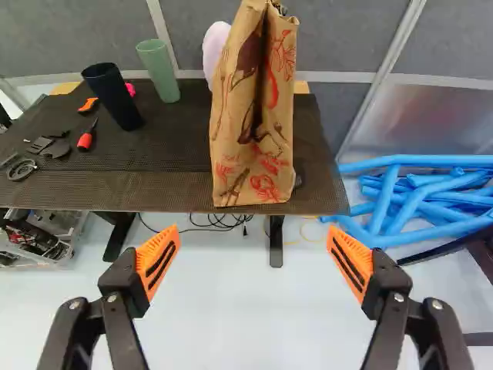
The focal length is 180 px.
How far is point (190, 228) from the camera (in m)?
1.093
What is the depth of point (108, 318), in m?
0.093
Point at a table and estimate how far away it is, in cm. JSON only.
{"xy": [101, 180], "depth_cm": 47.0}
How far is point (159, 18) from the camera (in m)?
0.651
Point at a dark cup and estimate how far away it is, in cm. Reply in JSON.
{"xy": [114, 97], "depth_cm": 49.0}
